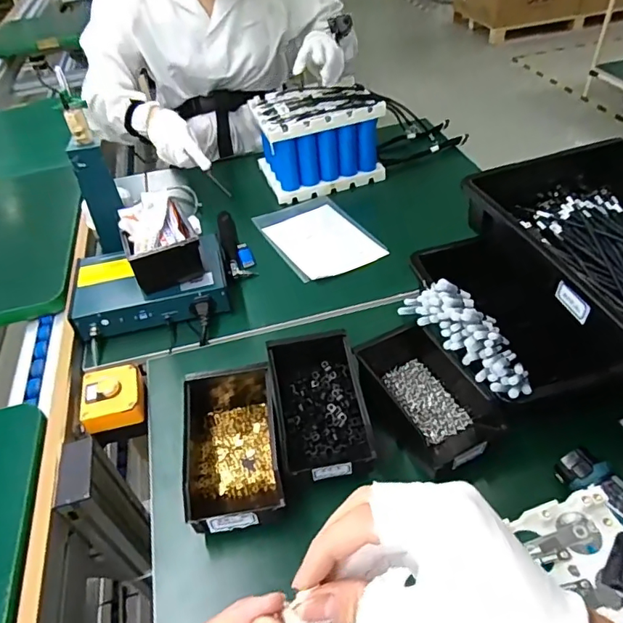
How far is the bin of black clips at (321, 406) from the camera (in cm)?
61.1
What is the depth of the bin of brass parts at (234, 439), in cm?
58.4
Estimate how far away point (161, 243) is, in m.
0.749
